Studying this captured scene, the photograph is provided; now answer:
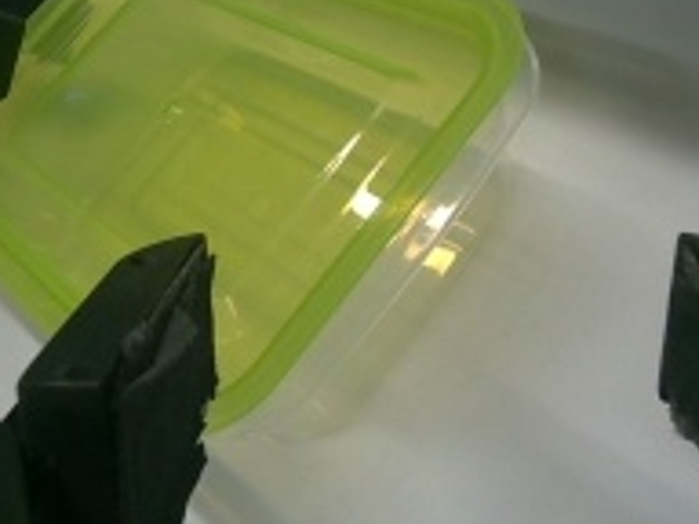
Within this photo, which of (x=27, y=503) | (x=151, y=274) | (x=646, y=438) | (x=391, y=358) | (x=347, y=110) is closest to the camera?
(x=27, y=503)

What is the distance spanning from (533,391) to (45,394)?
0.396ft

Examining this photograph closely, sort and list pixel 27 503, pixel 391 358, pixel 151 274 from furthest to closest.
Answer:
pixel 391 358, pixel 151 274, pixel 27 503

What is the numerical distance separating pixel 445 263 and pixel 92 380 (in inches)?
5.18

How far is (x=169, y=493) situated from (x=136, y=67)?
177mm

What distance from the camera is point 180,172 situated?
0.756 ft

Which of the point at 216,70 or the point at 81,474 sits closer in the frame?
the point at 81,474

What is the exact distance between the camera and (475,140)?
0.151 metres

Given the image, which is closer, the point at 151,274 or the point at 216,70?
the point at 151,274

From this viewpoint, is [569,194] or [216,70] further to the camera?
[216,70]

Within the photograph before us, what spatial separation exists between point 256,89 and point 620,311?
122mm

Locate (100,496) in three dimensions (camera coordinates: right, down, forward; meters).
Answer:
(-0.022, 0.021, 0.071)

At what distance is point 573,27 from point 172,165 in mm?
119

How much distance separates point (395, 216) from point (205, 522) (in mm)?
91

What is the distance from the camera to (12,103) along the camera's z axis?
0.743ft

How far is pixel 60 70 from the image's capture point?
23.0 cm

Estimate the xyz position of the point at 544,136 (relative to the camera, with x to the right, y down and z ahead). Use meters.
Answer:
(0.049, -0.032, 0.198)

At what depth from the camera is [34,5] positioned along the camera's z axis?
24.6cm

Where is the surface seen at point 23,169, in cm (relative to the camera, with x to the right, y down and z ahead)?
(-9.2, -2.6, 22.5)

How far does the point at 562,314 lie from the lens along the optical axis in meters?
0.174

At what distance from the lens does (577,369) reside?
0.167 m

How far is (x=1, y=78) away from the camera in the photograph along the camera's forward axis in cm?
21.1

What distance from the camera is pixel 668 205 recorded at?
6.91 inches
